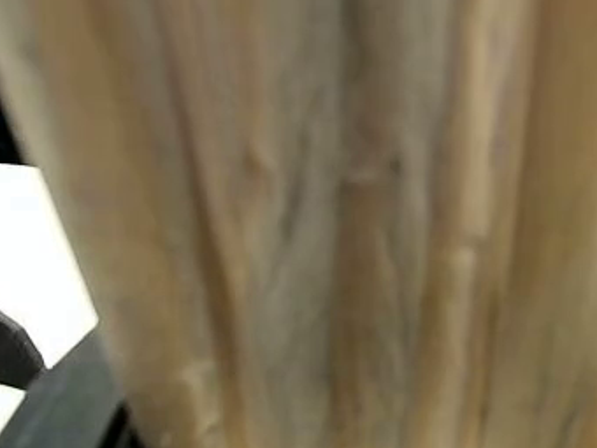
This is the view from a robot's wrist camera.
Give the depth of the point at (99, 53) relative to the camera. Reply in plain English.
Seen from the camera, the point at (99, 53) lies at a depth of 5.2 centimeters.
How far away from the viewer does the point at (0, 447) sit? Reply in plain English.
Along the camera's viewing axis, the point at (0, 447) is 6.7 centimeters out.
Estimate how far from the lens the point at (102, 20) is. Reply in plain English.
Seen from the camera, the point at (102, 20) lies at a depth of 5.1 centimeters.
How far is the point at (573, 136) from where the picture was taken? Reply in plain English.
The estimated depth of the point at (573, 136) from the camera is 4.6 centimeters.
